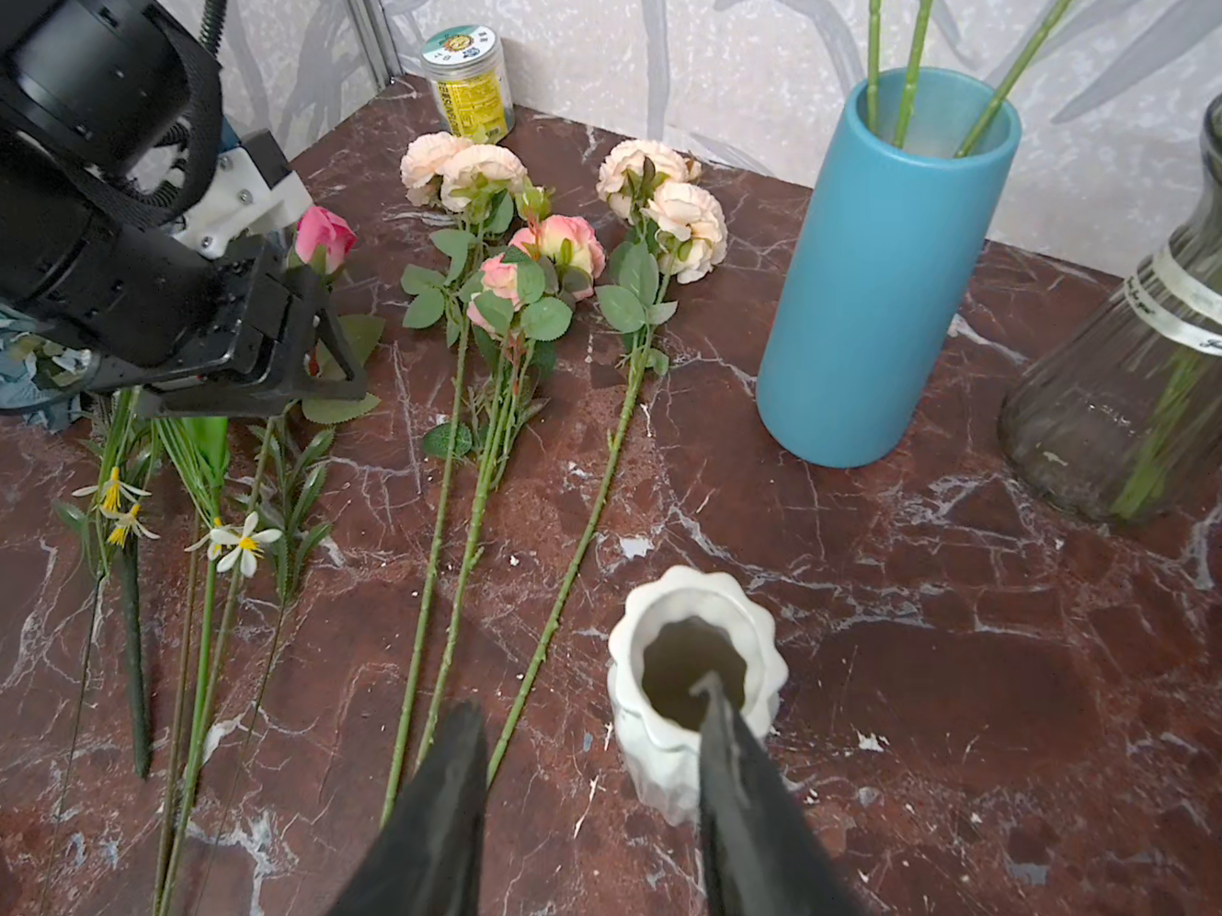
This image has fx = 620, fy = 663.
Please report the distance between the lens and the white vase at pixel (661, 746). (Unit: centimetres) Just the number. 17.7
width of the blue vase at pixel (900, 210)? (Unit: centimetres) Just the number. 8.2
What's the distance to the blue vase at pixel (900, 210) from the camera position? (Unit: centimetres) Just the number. 26.9
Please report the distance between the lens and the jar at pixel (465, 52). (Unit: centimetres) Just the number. 62.1
